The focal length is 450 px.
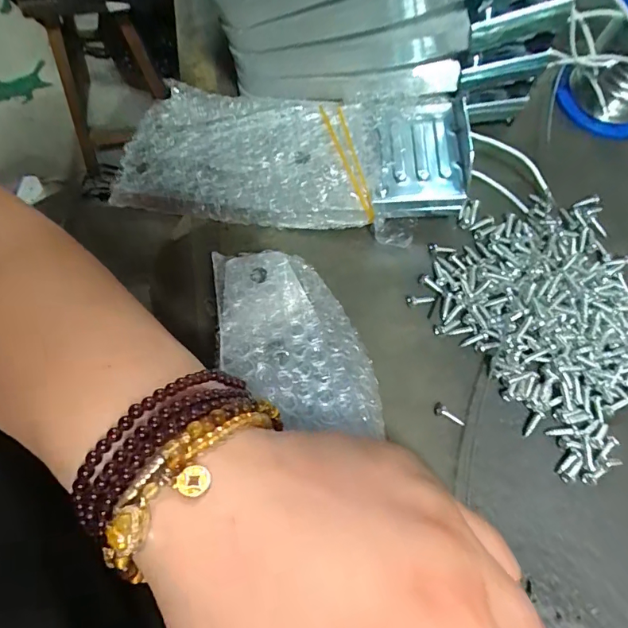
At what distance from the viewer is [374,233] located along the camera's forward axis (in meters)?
0.237

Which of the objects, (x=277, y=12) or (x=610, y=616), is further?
(x=277, y=12)

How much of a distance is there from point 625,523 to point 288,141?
0.238m

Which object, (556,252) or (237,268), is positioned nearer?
(237,268)

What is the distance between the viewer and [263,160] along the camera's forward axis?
0.227 m

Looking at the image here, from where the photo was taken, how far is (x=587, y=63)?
25.8 cm

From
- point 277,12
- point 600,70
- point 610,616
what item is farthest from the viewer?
point 600,70

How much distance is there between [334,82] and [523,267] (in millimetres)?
140

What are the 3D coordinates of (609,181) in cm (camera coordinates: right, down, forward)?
(17.2, -7.7, 26.2)

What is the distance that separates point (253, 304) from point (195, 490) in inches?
3.91

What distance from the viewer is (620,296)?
23.0 cm

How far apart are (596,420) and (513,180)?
134 mm

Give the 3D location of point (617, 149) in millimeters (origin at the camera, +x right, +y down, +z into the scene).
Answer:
(184, -99, 273)

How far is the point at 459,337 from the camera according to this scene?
222mm

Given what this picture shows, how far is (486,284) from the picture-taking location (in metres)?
0.227

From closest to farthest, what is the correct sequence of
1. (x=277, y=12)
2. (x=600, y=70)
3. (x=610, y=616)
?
(x=610, y=616) → (x=277, y=12) → (x=600, y=70)

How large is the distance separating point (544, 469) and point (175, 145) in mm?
243

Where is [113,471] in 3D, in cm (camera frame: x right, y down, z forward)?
(-5.5, 4.3, 12.2)

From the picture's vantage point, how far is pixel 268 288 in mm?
208

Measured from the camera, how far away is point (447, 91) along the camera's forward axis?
239 mm

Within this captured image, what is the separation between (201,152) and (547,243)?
0.189 meters

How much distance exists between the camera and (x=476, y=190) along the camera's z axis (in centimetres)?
24.9

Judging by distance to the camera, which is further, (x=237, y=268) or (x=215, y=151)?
(x=215, y=151)
